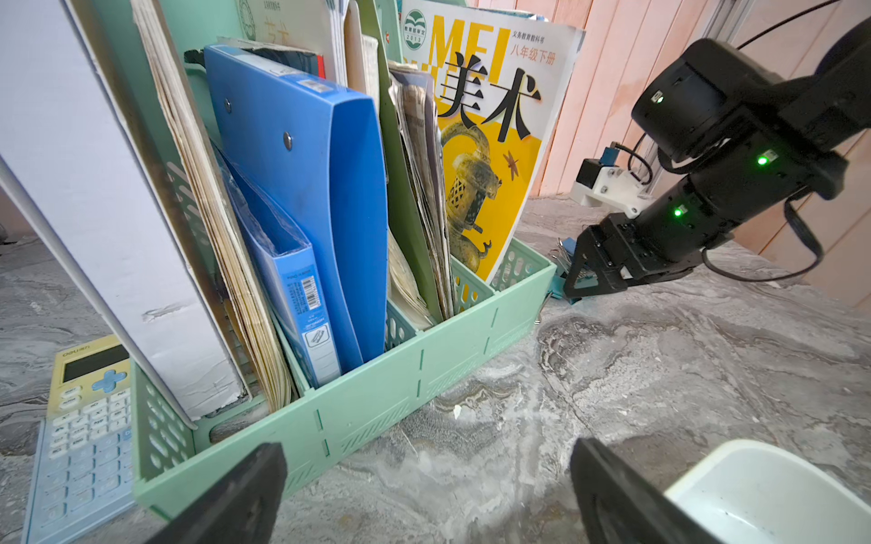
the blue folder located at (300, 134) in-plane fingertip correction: left by 5.6 centimeters and up by 8.0 centimeters
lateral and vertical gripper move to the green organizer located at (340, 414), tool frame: left by 5.7 centimeters and down by 7.6 centimeters
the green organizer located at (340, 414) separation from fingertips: 12.3 centimeters
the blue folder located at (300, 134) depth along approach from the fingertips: 8.6 centimeters
